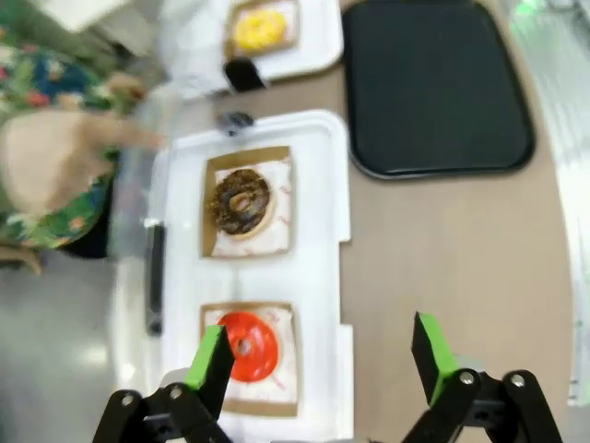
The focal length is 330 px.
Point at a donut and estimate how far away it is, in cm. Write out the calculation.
Pixel: (242, 205)
Edges: (217, 226), (266, 183)
Apparent span = √((266 - 217)² + (226 - 183)²) = 65 px
Actual span ≈ 8.8 cm
Depth = focal length × actual span / apparent span = 330 × 8.8 / 65 = 44.7 cm
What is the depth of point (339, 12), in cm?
47.8
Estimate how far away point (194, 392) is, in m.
0.097
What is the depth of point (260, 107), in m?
0.501
